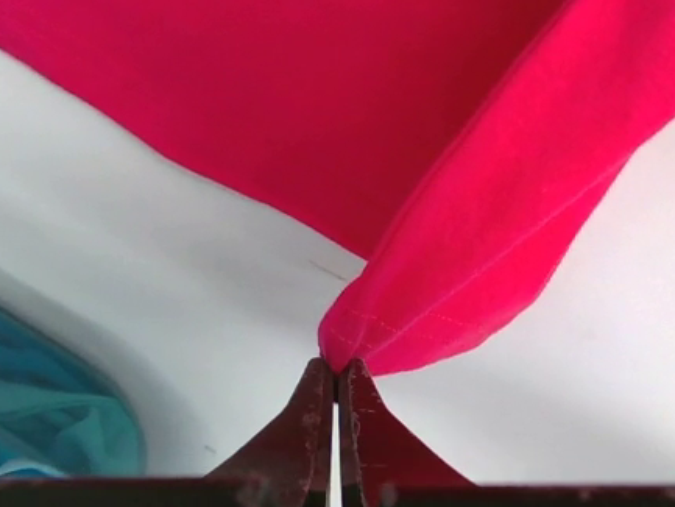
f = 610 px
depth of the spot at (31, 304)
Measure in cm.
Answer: 30.0cm.
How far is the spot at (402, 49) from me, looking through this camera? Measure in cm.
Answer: 19.6cm.
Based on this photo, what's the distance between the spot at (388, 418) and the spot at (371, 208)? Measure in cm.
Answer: 12.8cm.
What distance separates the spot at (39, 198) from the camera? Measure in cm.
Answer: 26.6cm.
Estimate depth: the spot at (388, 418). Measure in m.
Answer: 0.103m.
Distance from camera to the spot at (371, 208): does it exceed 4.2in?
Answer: Yes.
